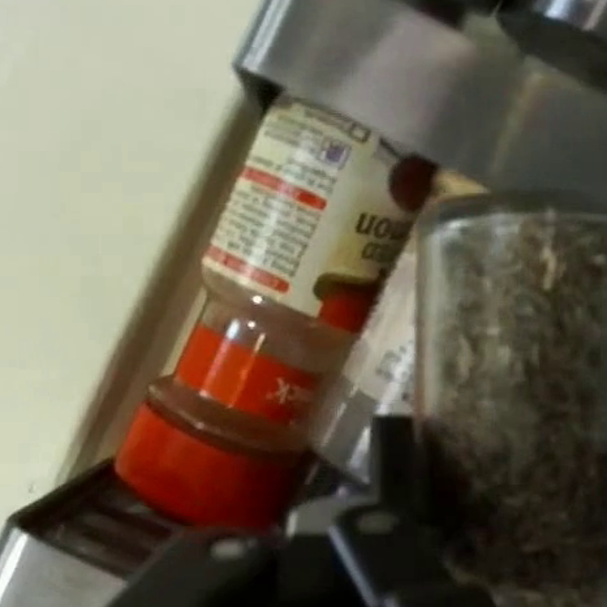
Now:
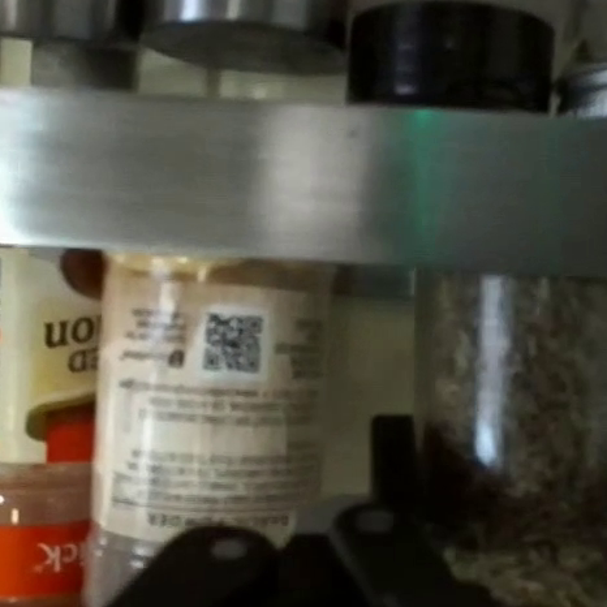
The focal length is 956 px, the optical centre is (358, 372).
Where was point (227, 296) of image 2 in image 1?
hidden
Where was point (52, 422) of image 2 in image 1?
[334, 290]
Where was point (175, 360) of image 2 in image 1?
hidden
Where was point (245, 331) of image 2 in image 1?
hidden
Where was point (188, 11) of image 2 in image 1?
[554, 9]
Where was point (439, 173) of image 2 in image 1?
out of view
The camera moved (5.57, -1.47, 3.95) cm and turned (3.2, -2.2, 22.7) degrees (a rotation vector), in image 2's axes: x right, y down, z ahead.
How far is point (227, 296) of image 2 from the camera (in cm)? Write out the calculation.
In image 1: hidden, so can't triangulate
Depth by eye ≈ 16.4 cm
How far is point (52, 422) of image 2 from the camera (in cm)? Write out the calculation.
In image 1: (334, 290)
Lens distortion: small
Corrected for the turn = (334, 290) rotated by (-3.2, 2.2, -22.7) degrees = (351, 351)
Disparity in x = 351 - 52 = 299 px
Pixels from centre = 351 - 358 = -7 px
Depth = (focal length × move right - pixels from centre × move ahead) / disparity = (956 × 5.57 - (-7) × 3.95) / 299 = (5324.92 - (-27.65)) / 299 = 5352.57 / 299 = 17.9 cm
